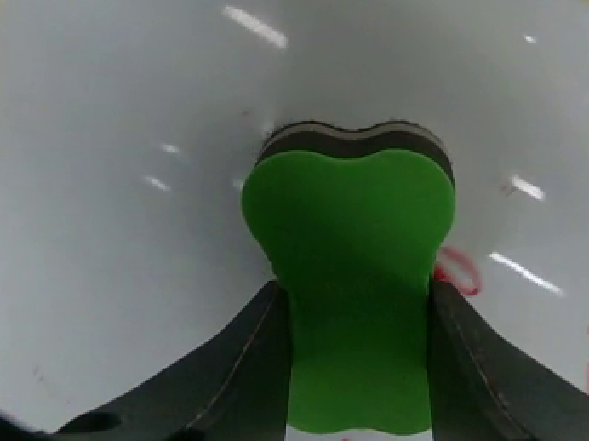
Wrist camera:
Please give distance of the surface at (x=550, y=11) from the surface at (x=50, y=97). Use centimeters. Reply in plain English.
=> Around 10.3 centimetres.
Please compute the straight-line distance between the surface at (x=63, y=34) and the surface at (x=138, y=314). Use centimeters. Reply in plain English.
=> 7.0 centimetres or so.
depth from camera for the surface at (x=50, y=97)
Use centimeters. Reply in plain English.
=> Roughly 14.3 centimetres from the viewpoint.
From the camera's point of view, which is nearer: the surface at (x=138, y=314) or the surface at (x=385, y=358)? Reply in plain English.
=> The surface at (x=385, y=358) is nearer.
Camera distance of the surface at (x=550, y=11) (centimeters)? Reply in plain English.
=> I'd say 12.3 centimetres.
